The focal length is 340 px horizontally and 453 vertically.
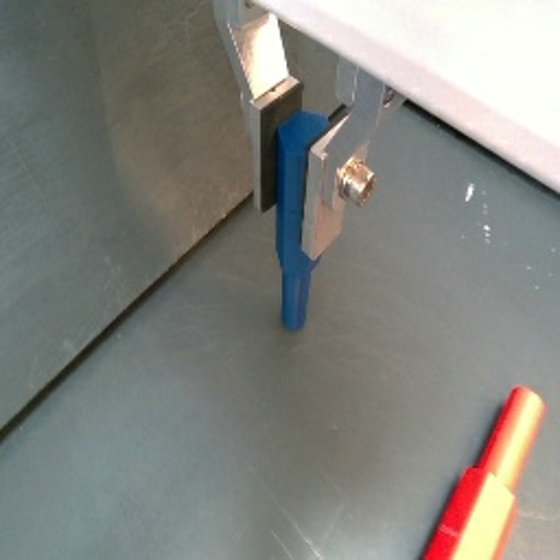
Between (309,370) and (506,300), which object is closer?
(309,370)

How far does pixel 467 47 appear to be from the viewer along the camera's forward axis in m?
0.07

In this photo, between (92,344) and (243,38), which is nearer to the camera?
(243,38)

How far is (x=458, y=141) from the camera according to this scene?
11.33 inches

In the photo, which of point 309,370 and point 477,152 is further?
point 477,152

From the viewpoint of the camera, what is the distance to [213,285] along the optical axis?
220 mm

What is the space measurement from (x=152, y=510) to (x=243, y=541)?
4.5 centimetres

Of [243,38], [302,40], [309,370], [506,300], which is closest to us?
[243,38]

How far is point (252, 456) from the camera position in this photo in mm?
174

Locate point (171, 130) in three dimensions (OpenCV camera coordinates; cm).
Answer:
(-6.4, -7.2, 21.4)

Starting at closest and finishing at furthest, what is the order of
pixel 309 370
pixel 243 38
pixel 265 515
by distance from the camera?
pixel 243 38, pixel 265 515, pixel 309 370

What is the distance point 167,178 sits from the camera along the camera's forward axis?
0.21 m

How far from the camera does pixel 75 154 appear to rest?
185 mm

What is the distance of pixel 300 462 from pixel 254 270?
9.5cm

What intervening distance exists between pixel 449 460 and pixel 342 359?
0.07 m

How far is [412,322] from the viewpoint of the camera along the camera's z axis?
20.9 cm

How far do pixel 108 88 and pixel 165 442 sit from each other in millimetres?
151

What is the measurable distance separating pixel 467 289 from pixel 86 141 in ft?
0.78

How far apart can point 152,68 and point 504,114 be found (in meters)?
0.20

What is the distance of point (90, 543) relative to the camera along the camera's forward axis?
0.510 feet

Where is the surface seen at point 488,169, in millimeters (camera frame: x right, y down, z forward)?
(173, -68, 273)

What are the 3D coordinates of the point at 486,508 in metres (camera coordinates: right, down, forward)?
(0.091, 0.072, 0.144)

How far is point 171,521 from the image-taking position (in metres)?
0.16
